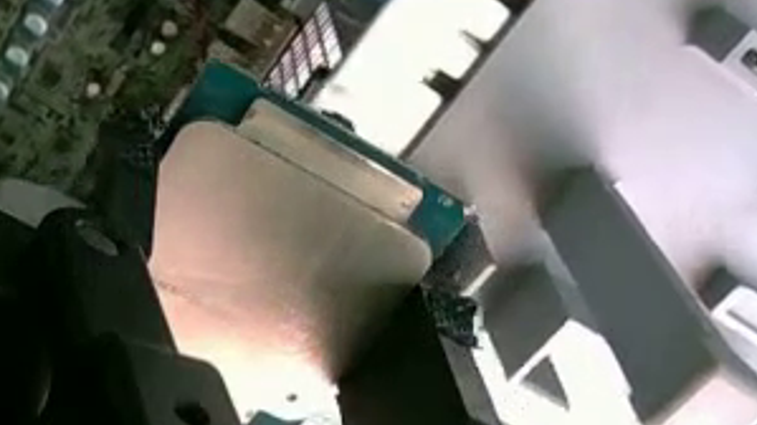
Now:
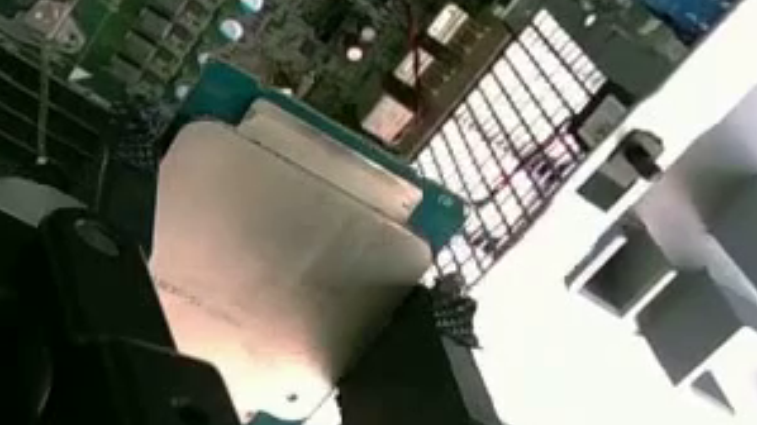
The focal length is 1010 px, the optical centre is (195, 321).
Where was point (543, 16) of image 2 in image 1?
[322, 8]
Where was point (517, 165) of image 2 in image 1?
hidden
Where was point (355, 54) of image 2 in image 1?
[159, 48]
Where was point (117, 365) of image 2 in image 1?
on the gripper
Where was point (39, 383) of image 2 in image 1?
on the gripper
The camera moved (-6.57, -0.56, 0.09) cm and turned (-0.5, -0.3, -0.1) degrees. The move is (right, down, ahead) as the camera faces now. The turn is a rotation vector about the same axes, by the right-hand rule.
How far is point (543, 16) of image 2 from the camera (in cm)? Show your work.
In image 1: (322, 8)
Lens distortion: small
Corrected for the turn = (322, 8) rotated by (0.5, 0.3, 0.1) degrees = (328, -2)
Disparity in x = 328 - 543 = -215 px
Pixels from centre = 328 - 195 = 133 px
Depth = (focal length * move right - pixels from centre * move ahead) / disparity = (1010 * (-6.57) - 133 * 0.09) / (-215) = (-6635.7 - 11.97) / (-215) = -6647.67 / (-215) = 30.9 cm
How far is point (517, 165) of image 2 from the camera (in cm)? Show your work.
In image 1: hidden, so can't triangulate
Depth ≈ 26.4 cm
